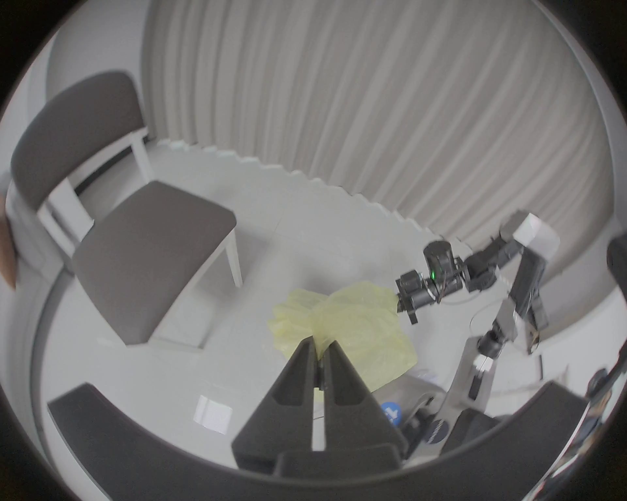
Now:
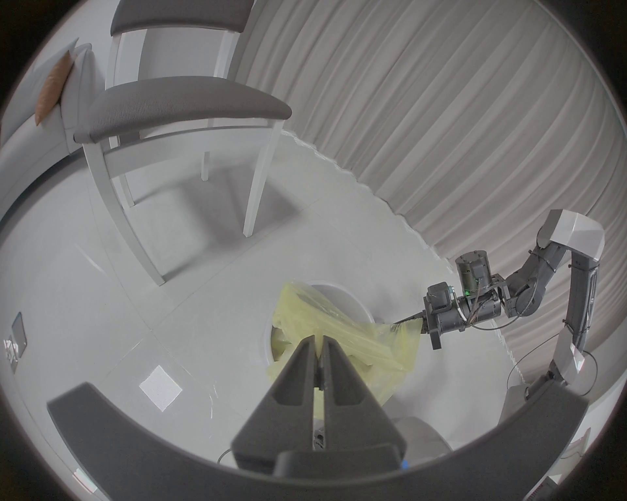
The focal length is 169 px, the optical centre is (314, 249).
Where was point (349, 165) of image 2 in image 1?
[295, 165]
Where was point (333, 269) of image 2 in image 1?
[313, 280]
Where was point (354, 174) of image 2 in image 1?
[303, 171]
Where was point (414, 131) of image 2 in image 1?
[345, 116]
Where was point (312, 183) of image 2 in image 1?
[269, 203]
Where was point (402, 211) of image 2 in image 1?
[358, 190]
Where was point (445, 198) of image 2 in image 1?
[392, 169]
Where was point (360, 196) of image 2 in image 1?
[315, 193]
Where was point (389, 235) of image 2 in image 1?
[351, 220]
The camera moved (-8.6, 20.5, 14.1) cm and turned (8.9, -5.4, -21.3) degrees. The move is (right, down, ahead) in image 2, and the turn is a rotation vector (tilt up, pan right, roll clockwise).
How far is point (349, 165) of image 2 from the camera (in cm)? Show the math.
Same point in image 1: (295, 165)
Lens distortion: too large to triangulate
Estimated depth ~ 128.6 cm
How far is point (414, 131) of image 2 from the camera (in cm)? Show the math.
Same point in image 1: (345, 116)
Lens distortion: too large to triangulate
Estimated depth ~ 91.1 cm
